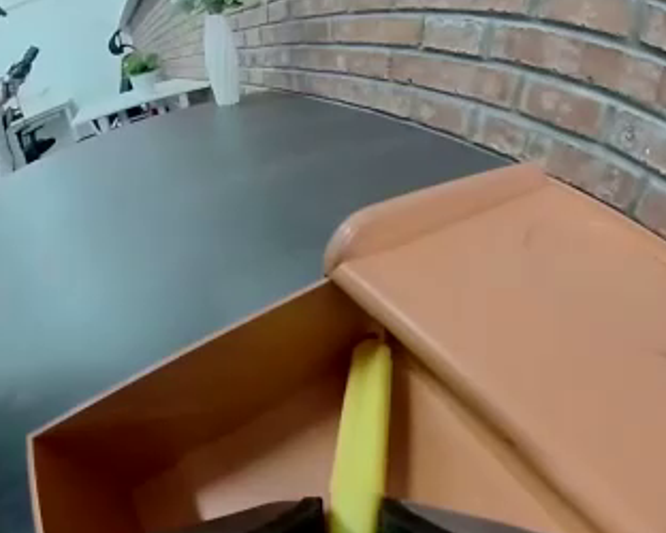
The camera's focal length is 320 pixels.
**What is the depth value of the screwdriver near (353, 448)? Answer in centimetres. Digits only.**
10.3

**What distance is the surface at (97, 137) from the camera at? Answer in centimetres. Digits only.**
73.4

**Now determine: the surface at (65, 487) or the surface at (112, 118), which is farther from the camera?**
surface at (112, 118)

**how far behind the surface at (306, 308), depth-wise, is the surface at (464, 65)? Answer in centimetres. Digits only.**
30.8

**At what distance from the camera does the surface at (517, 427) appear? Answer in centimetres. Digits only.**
6.3

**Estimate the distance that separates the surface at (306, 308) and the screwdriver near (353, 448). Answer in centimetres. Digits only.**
5.4

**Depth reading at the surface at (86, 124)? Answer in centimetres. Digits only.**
129.9

